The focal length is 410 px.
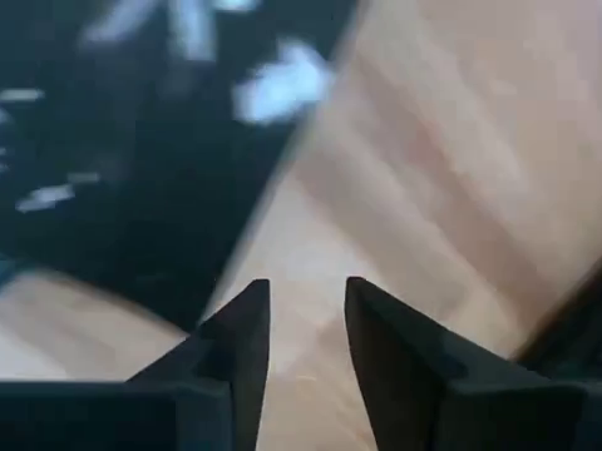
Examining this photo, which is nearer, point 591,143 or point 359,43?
point 359,43

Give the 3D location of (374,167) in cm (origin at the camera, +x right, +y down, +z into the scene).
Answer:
(2.7, -2.2, 15.3)

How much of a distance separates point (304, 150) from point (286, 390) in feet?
0.303

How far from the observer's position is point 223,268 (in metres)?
0.143

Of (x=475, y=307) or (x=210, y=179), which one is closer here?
(x=210, y=179)

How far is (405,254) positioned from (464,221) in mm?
29

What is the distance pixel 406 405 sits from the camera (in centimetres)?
7.1

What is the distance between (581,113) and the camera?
0.578ft

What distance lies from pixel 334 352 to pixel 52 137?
125mm

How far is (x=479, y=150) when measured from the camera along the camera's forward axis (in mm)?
165

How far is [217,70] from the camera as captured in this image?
12.9cm

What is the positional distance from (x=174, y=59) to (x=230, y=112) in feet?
0.075

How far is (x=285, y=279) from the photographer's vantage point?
151mm

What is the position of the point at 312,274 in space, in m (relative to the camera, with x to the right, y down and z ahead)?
(0.004, 0.019, 0.154)

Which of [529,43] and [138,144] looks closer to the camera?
[138,144]

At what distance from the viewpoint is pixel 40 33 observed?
11.0cm

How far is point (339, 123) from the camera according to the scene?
0.146 metres

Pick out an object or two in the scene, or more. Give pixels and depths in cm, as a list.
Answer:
- dark cover (63, 149): 11.8 cm
